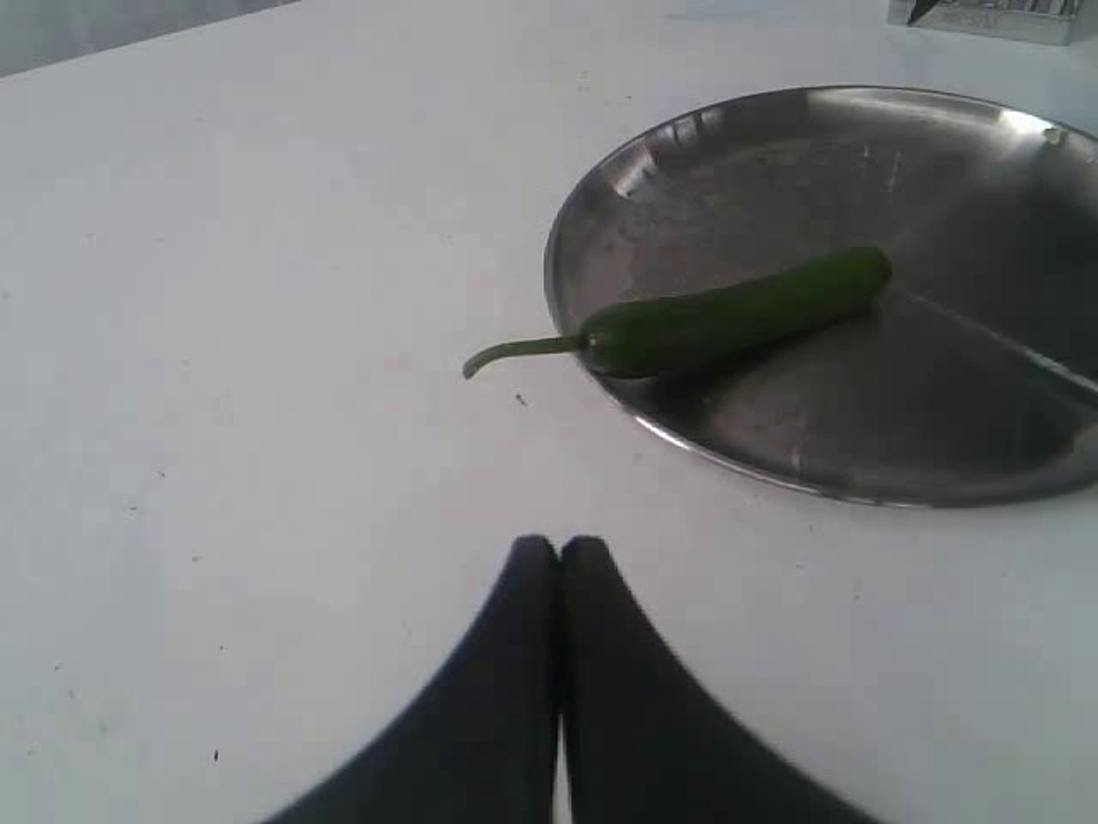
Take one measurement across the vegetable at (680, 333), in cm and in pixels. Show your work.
Actual size ≈ 2.8 cm
Opposite edges: (671, 295), (690, 372)
Apparent size = √((690 - 671)² + (372 - 295)²) = 79 px
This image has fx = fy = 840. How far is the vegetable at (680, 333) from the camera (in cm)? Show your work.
Distance from the camera = focal length × actual size / apparent size = 840 × 2.8 / 79 = 29.8 cm
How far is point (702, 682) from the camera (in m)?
0.224
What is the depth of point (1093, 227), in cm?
34.6
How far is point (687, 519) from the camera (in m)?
0.264
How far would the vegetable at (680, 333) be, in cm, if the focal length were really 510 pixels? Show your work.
Distance from the camera = focal length × actual size / apparent size = 510 × 2.8 / 79 = 18.1 cm
